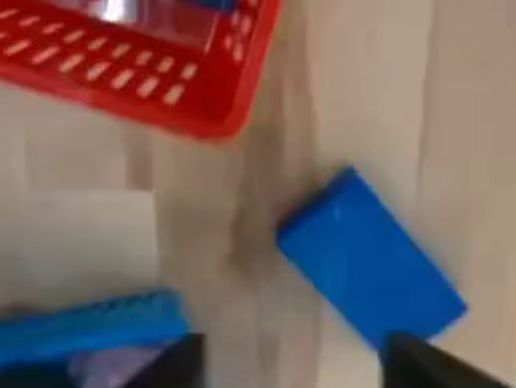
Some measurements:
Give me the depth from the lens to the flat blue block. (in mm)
I'd estimate 222 millimeters.
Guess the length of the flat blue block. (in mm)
It's about 64 millimeters long.
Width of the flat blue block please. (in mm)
34 millimeters wide.
